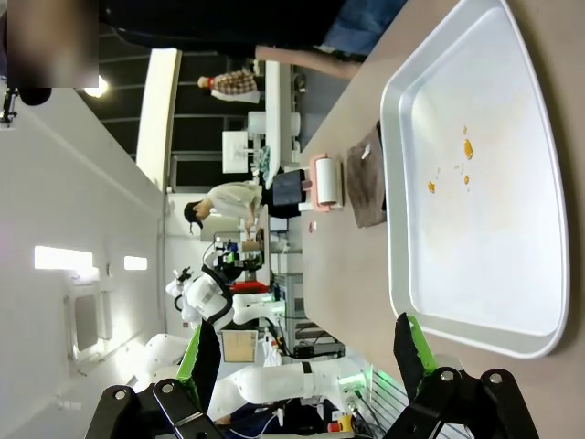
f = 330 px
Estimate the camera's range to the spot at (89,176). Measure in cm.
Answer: approx. 294 centimetres
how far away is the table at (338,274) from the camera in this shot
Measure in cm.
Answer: approx. 81 centimetres
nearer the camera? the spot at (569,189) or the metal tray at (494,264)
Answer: the spot at (569,189)
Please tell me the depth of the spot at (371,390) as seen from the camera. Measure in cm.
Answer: approx. 87 centimetres
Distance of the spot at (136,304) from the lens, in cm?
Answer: approx. 415 centimetres
